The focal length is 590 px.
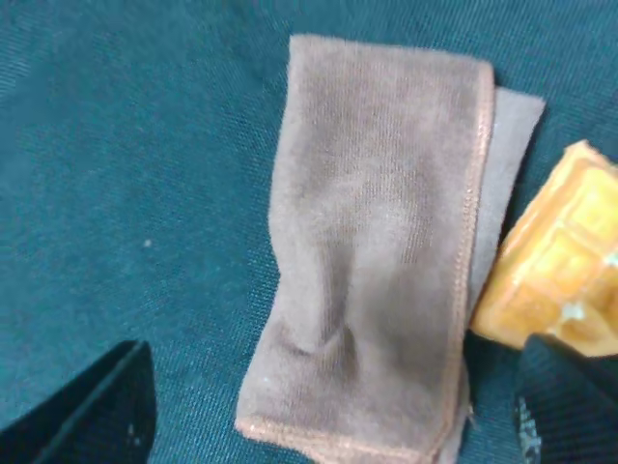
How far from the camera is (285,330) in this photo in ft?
0.696

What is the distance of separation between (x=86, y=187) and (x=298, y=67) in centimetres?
9.5

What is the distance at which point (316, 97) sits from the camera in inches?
8.29

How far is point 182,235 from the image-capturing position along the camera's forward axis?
0.228 meters

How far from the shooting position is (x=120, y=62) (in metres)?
0.231

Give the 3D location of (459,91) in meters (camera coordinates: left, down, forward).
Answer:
(-0.054, -0.049, 0.210)

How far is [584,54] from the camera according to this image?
21.8 centimetres

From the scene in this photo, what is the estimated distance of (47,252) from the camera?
0.232 metres

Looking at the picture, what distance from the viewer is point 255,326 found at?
22.6cm

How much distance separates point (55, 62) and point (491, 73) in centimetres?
16.7

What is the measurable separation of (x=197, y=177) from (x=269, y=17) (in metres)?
0.067

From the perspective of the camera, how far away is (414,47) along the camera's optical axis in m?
0.219

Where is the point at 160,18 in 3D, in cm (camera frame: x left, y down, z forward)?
(5.7, -8.1, 22.9)

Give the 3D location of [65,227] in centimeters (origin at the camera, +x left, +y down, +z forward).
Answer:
(9.5, 0.0, 23.2)

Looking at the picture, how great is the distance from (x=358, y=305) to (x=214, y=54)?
0.362ft

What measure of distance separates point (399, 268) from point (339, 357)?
3.8 centimetres

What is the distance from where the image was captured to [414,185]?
0.208 m

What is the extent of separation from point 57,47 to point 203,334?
127 mm
